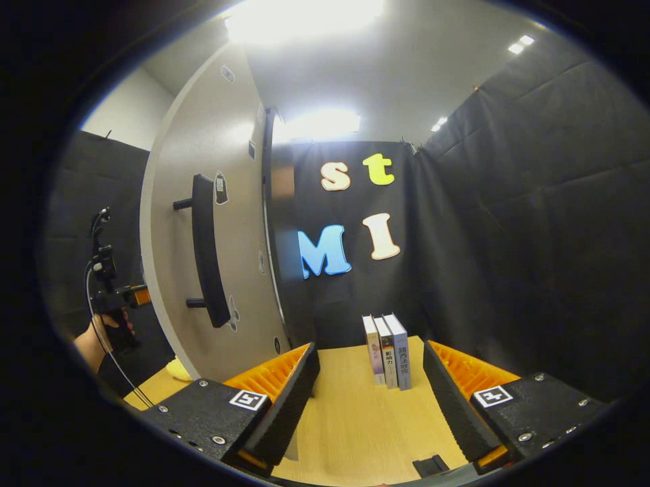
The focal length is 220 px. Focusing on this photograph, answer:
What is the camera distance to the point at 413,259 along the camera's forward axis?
1.077 meters

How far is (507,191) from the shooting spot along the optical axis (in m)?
0.505

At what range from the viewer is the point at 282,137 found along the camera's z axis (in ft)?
1.801

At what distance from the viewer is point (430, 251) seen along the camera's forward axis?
0.977 meters

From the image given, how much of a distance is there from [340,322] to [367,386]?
1.808 feet

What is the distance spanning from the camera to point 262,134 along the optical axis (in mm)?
446

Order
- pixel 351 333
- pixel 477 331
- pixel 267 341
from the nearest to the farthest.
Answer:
pixel 267 341
pixel 477 331
pixel 351 333

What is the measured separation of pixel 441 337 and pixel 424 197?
2.810 ft

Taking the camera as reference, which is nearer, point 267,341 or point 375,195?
point 267,341

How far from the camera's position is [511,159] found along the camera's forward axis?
45.6 cm

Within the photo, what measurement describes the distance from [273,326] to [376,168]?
1.210m

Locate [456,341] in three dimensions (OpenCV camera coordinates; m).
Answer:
(0.563, 0.507, 0.742)

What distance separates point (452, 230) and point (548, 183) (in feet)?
1.827

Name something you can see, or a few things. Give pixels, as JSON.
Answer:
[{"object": "wooden table", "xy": [354, 419]}, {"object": "open door", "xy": [205, 169]}]

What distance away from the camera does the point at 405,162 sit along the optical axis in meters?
1.269

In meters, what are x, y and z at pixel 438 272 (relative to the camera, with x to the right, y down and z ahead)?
(0.532, 0.160, 0.918)

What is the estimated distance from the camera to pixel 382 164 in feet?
4.185

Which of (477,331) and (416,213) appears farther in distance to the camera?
(416,213)
